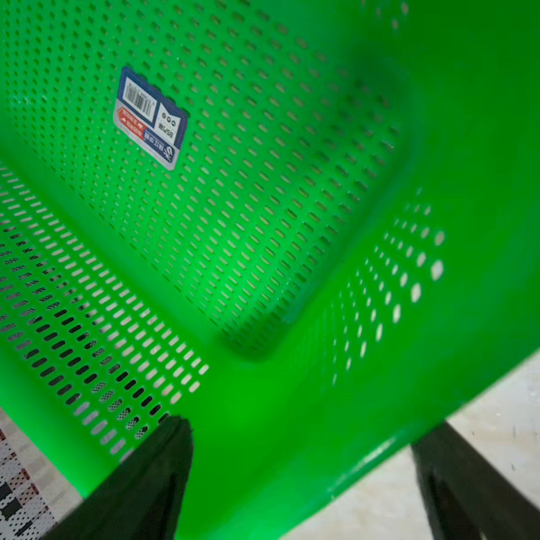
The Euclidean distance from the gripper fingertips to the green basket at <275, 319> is 4 inches.
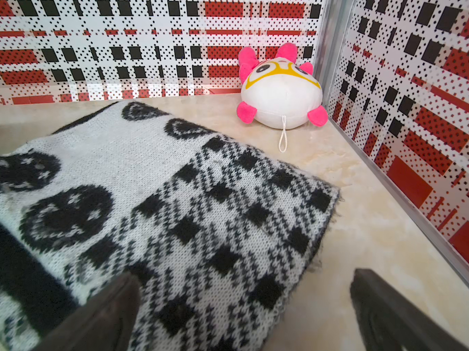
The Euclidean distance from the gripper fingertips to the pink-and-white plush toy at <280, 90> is 11 inches.
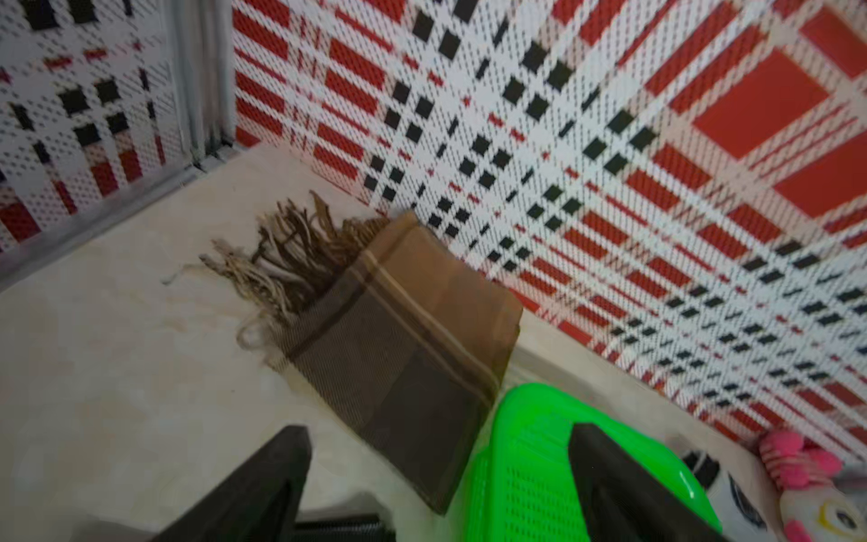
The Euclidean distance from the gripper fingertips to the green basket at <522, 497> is 12 inches.
